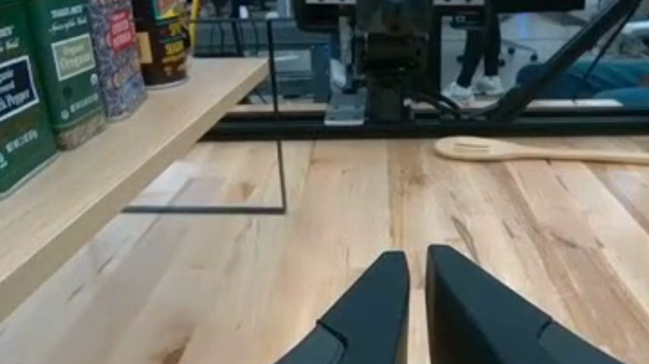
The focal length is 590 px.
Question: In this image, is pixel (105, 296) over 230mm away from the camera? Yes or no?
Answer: Yes.

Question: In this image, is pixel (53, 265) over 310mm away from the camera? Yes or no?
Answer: No.

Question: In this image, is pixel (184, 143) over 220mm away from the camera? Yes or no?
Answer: Yes.

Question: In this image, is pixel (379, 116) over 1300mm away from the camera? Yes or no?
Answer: No.

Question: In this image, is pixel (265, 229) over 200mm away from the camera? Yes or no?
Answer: Yes.

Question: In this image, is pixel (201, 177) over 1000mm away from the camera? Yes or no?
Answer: No.

